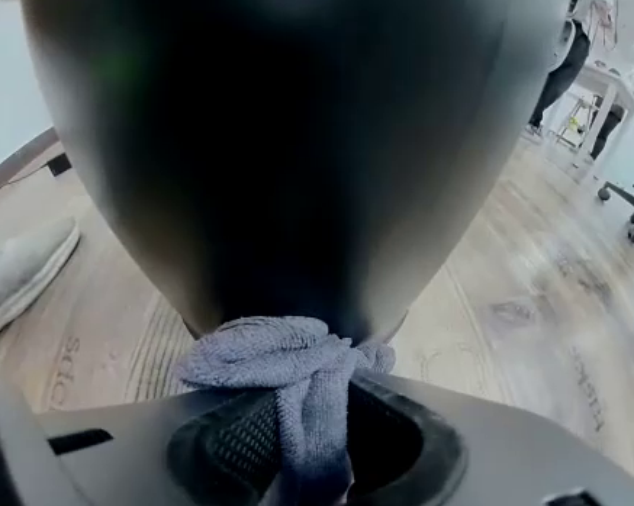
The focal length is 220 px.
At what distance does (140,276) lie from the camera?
0.187 metres

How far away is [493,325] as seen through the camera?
167 mm

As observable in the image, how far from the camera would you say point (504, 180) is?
41.9 cm

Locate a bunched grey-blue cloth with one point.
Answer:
[280, 366]

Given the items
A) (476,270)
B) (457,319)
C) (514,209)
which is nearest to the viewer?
(457,319)

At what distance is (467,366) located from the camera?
14.2 centimetres

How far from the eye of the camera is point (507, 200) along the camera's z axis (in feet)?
1.140

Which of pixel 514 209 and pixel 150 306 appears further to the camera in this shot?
pixel 514 209

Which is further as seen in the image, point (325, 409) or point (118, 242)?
point (118, 242)

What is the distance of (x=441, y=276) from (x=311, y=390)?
0.180 metres

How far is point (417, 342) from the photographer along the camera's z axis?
15.6 cm

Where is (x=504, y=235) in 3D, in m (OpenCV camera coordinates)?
(0.275, -0.028, 0.265)

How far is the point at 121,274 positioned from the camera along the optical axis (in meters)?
0.185

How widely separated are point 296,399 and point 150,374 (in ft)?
0.422

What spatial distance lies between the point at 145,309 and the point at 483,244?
385mm

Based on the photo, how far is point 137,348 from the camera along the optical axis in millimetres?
139

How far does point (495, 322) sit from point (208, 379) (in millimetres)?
234

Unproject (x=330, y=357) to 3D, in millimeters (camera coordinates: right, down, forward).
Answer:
(6, 48, 94)
